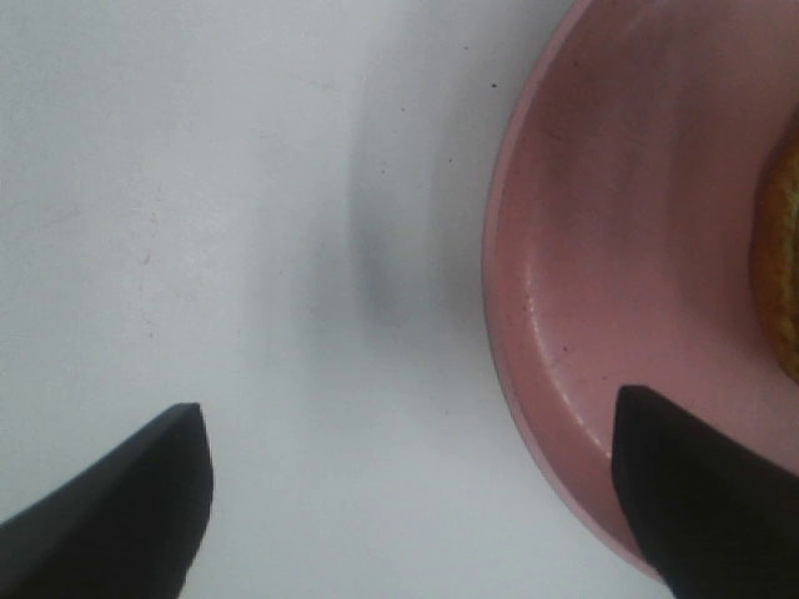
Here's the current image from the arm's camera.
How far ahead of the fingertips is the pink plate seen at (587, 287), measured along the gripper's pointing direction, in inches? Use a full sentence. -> Measured along the approach axis, the fingertips are short of the pink plate seen at (587, 287) by 3 in.
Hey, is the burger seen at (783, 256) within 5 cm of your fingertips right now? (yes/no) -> no
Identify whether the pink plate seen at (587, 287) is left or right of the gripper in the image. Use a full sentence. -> To grasp the pink plate seen at (587, 287), the jaws have to slide right.
